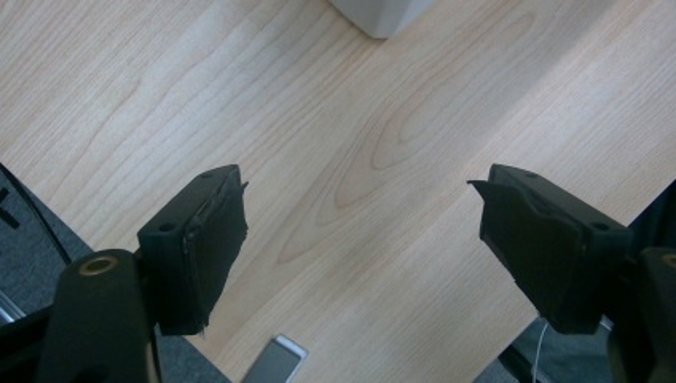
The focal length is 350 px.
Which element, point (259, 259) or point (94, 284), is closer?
point (94, 284)

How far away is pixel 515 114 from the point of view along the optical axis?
0.664ft

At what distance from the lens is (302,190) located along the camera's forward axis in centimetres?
20.1

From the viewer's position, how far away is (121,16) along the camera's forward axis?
0.641 feet

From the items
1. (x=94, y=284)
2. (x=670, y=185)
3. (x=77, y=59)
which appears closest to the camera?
(x=94, y=284)

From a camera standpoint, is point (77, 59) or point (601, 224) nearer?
point (601, 224)

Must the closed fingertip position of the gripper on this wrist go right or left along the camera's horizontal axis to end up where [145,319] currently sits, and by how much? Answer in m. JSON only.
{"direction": "left", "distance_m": 0.042}

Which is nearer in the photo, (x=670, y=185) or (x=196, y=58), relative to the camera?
(x=196, y=58)

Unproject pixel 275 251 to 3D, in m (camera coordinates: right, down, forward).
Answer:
(-0.037, 0.035, 0.202)

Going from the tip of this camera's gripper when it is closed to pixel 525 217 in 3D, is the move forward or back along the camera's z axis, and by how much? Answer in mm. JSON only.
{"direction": "back", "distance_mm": 25}

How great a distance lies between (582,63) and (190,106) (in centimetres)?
23.0

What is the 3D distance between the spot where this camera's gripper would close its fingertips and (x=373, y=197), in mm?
91

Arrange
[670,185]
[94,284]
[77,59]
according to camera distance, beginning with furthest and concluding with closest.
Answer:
[670,185], [77,59], [94,284]

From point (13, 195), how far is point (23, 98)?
0.876m

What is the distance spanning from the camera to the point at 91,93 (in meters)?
0.196

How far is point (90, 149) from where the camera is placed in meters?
0.197

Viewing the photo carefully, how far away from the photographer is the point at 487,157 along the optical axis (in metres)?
0.203

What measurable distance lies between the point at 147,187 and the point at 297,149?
0.089 m

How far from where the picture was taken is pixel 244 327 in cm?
20.3

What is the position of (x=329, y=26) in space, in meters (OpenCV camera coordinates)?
(-0.005, -0.095, 0.198)

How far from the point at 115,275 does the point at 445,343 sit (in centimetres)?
19.2

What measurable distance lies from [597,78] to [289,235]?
20.3 centimetres

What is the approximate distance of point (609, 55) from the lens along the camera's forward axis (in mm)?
203

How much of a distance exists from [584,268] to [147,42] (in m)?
0.227

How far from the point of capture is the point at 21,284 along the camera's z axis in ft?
2.752

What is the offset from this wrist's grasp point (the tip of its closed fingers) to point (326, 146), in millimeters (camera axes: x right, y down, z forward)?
(-17, -28, 89)

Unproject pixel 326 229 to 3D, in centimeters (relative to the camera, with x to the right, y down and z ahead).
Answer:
(-0.7, 2.2, 20.2)
